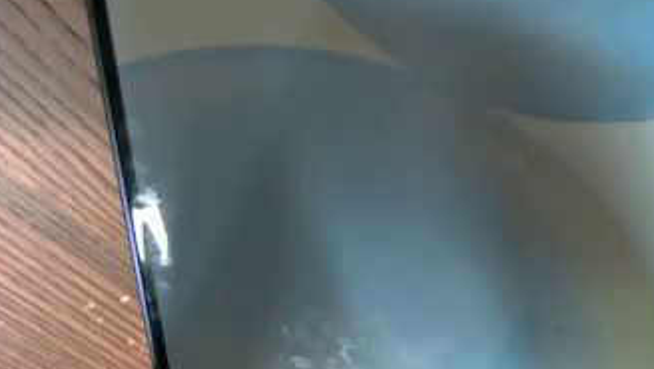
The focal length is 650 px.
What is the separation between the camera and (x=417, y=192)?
71mm

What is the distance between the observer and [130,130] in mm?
75

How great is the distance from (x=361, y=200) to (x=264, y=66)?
0.02m

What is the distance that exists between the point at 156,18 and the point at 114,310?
166 millimetres

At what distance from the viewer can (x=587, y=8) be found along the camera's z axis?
0.06m

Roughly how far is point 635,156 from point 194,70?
4.7cm

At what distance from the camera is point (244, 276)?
7.8cm

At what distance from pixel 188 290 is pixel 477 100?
1.61 inches

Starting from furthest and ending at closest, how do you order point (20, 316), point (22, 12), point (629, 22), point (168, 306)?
1. point (20, 316)
2. point (22, 12)
3. point (168, 306)
4. point (629, 22)

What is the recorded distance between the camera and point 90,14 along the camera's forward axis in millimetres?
72

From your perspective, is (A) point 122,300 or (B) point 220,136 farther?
(A) point 122,300

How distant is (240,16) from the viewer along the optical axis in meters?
0.07

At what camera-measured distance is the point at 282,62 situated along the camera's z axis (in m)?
0.07

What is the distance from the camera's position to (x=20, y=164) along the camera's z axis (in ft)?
0.61

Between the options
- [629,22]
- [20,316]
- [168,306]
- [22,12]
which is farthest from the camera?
[20,316]

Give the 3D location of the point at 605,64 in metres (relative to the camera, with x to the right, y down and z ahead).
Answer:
(0.028, -0.012, 0.062)

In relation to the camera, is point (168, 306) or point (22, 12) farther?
point (22, 12)

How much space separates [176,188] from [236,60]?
1.6 centimetres

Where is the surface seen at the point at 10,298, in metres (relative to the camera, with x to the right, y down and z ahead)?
(-0.095, 0.035, 0.211)

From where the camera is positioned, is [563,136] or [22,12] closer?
[563,136]

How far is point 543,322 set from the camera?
74 mm

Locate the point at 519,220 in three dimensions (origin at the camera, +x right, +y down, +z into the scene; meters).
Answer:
(0.021, 0.004, 0.070)

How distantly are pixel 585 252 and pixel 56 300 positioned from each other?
0.18 meters
